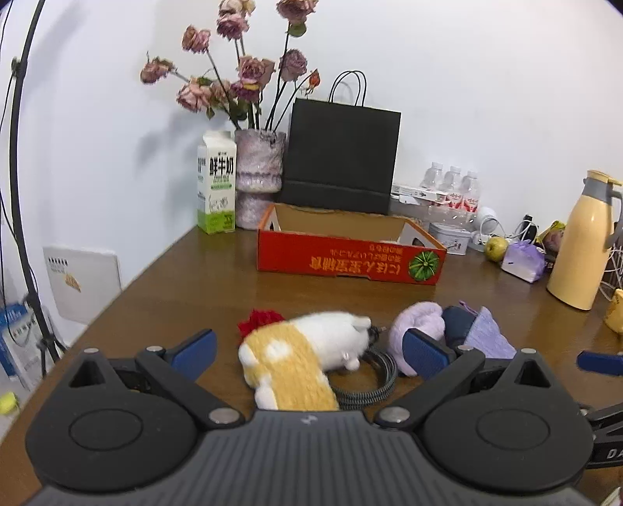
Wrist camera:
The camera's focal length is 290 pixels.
Input: How far back from the navy case located at x=455, y=319 is the brown table located at x=194, y=288 along the optical axis (centimeters)?
Output: The brown table located at x=194, y=288 sits 11.9 centimeters further back.
Input: Compared with the yellow-and-white plush toy located at x=303, y=358, is the black paper bag located at x=342, y=155 farther from the camera?
Output: Yes
Input: Estimate depth: the milk carton located at x=216, y=187. Give it in centimeters.
Output: The milk carton located at x=216, y=187 sits about 60.0 centimeters away.
Input: how much further is the green apple located at x=495, y=248 than the open red cardboard box located at x=351, y=261 from the cam
Give it in centimeters.
Output: 17.8 centimeters.
Input: How far is it from the point at x=182, y=393 over to the brown table located at x=194, y=288 (centimeters)?
Output: They're about 35.7 centimeters apart.
Input: In terms of distance from the camera, does the point at x=182, y=393 exceed the purple cloth pouch located at x=485, y=335?
Output: No
Input: Who is nearer to the camera, the point at x=457, y=48 or the point at x=383, y=314?
Output: The point at x=383, y=314 sits closer.
Input: depth from camera for the point at x=359, y=156
Give it in centimeters.
Output: Its depth is about 62.9 centimeters.
